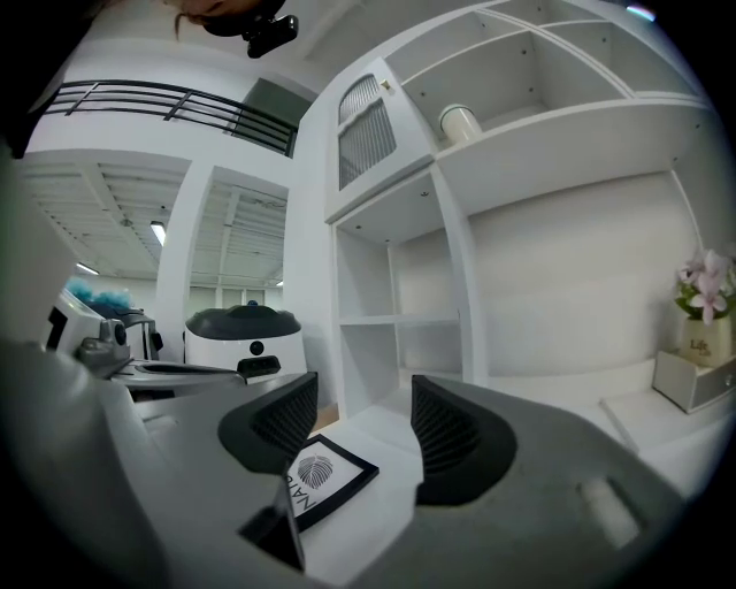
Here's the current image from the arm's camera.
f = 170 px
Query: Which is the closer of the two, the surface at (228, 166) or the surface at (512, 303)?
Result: The surface at (512, 303).
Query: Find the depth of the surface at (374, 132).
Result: 32.5 centimetres.
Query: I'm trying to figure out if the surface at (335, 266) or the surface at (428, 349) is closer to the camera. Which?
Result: The surface at (335, 266).
